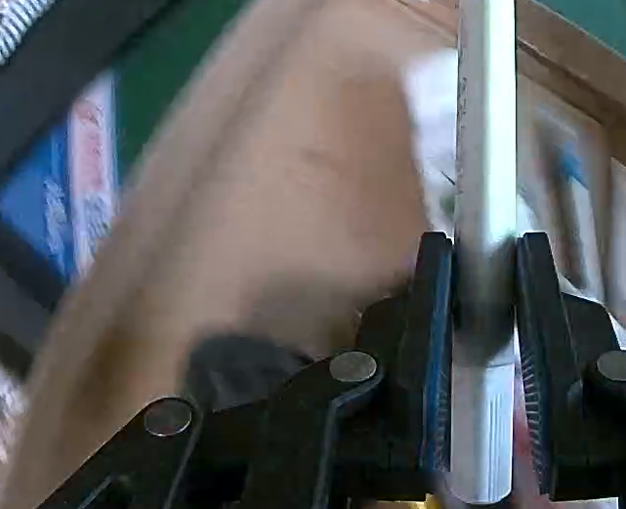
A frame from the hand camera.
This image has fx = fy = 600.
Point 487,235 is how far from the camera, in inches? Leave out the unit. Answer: 4.5
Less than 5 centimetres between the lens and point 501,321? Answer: no
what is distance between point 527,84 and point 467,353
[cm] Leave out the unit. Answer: 19.2
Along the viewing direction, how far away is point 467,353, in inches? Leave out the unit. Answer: 4.6
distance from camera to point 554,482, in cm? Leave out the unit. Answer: 7.0
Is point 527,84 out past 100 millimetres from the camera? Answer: yes
